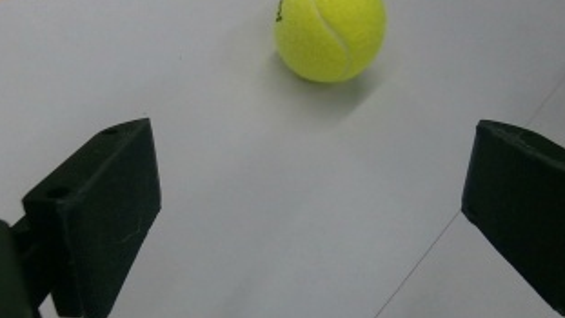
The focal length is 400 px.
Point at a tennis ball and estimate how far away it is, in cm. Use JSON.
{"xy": [331, 15], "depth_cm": 21.0}
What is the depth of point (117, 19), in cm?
26.0
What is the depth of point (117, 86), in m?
0.23
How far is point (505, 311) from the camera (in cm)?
20.4
